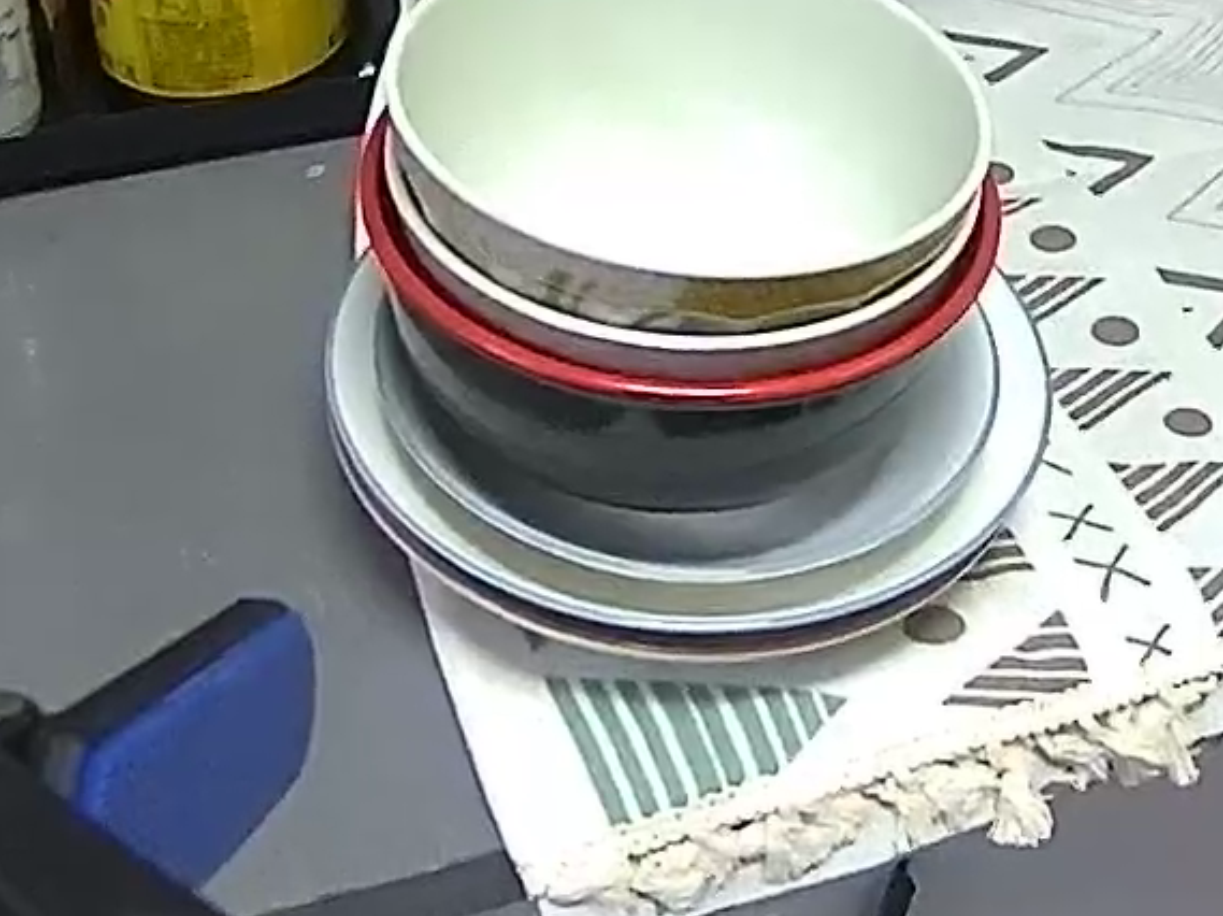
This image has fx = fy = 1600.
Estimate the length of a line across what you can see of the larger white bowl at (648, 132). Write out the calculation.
Real span ≈ 14.8 cm
Edges: (394, 133), (989, 133)
Span in the image = 989 − 394 = 595 px
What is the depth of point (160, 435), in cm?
44.6
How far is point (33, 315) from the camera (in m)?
0.477
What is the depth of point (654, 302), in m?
0.339
